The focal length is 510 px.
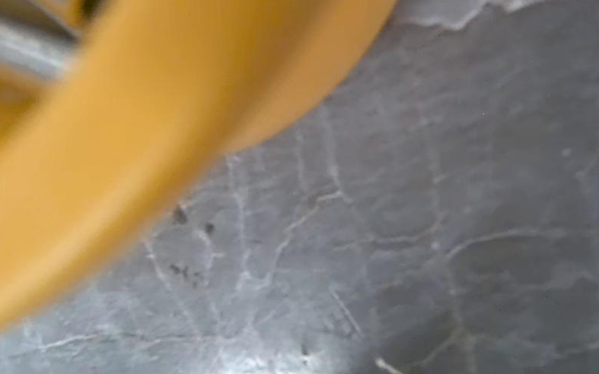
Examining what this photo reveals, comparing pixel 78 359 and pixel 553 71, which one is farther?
pixel 78 359

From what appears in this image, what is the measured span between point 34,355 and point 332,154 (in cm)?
8.1

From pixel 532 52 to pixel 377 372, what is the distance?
0.06m

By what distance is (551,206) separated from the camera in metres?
0.08

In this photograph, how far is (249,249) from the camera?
0.09 metres

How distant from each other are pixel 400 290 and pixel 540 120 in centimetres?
3.3

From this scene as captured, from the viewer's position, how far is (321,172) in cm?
8.8

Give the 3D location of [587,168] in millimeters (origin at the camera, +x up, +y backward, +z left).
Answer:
(2, -74, -43)

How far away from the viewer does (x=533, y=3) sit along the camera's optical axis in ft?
0.24

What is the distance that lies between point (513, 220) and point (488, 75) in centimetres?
2.1

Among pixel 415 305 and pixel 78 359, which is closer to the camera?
pixel 415 305

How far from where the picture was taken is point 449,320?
0.08 m

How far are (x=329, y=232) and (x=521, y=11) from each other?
0.04m

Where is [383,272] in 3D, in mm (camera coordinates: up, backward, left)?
(-14, -86, -15)

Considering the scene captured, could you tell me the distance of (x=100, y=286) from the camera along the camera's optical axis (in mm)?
106

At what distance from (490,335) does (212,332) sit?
2.03 inches

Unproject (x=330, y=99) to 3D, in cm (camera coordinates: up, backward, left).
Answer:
(1.3, -8.6, -0.5)

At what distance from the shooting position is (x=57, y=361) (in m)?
0.11

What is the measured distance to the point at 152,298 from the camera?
0.10 m

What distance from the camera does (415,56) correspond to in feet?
0.27
